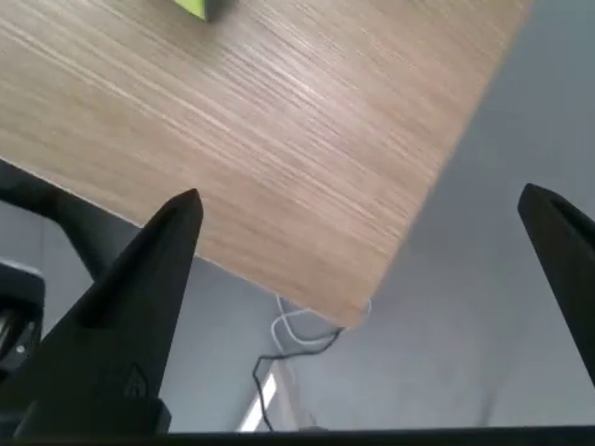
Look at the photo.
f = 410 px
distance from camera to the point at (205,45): 8.9 inches
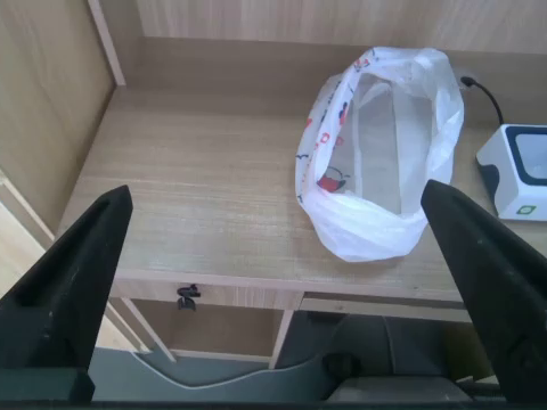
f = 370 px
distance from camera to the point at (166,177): 19.6 inches
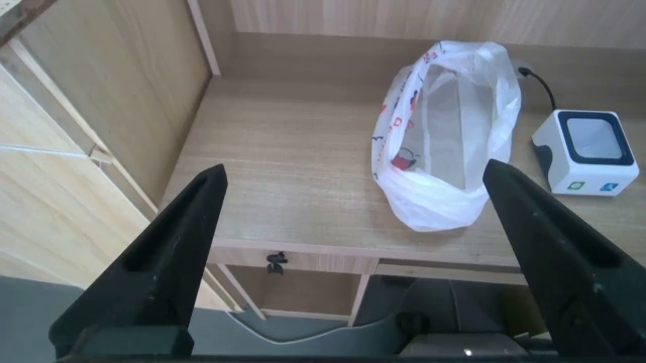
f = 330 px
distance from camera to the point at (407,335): 39.5 inches
